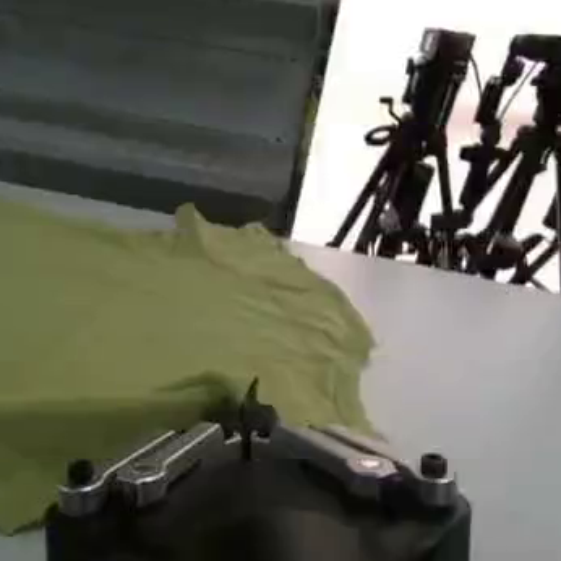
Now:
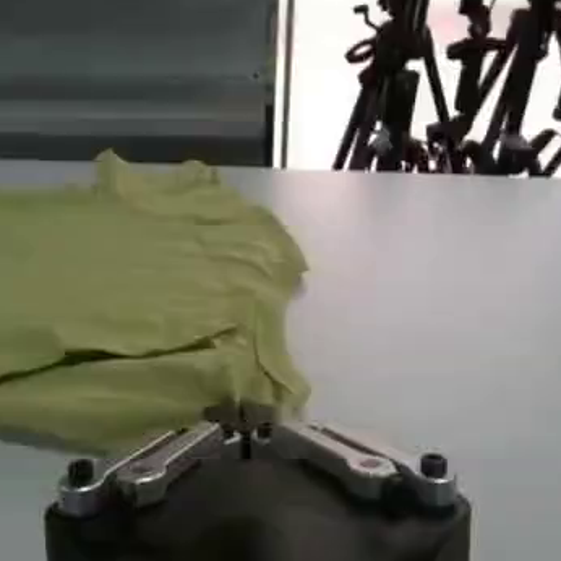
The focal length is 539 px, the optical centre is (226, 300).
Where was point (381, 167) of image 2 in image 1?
[385, 245]
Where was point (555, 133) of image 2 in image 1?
[542, 238]
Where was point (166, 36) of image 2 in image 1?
[201, 89]
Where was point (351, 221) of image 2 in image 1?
[382, 306]
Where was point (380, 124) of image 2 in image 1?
[389, 205]
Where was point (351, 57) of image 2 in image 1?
[369, 139]
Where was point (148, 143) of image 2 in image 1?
[166, 183]
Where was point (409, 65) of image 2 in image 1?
[426, 160]
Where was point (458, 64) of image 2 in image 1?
[467, 164]
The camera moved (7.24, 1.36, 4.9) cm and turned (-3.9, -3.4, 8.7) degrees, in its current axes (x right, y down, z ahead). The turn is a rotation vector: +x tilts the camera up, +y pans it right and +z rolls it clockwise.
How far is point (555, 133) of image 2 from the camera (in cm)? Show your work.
Same point in image 1: (542, 238)
Lens distortion: small
Corrected for the turn = (542, 238) rotated by (3.9, 3.4, -8.7) degrees = (574, 145)
Shift in x = 574 − 555 = 19 px
Pixels from centre = 574 − 226 = 348 px
Depth = (focal length × move right − pixels from centre × move ahead) / shift = (539 × 7.24 − 348 × 4.9) / 19 = (3902.36 − 1705.2) / 19 = 2197.16 / 19 = 115.6 cm
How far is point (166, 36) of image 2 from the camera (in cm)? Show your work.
Same point in image 1: (201, 89)
Lens distortion: small
Corrected for the turn = (201, 89) rotated by (3.9, 3.4, -8.7) degrees = (197, 50)
Shift in x = 197 − 166 = 31 px
Pixels from centre = 197 − 226 = -29 px
Depth = (focal length × move right − pixels from centre × move ahead) / shift = (539 × 7.24 − (-29) × 4.9) / 31 = (3902.36 − (-142.1)) / 31 = 4044.46 / 31 = 130.5 cm
